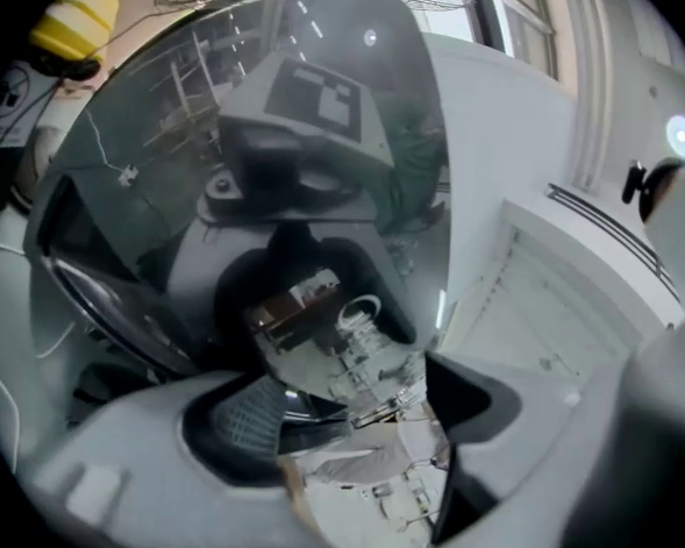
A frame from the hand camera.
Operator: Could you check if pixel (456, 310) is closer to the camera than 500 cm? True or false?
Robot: true
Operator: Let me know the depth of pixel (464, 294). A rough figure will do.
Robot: around 195 cm
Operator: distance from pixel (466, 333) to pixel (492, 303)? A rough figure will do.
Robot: around 119 cm
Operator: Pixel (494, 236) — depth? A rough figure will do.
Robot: around 138 cm
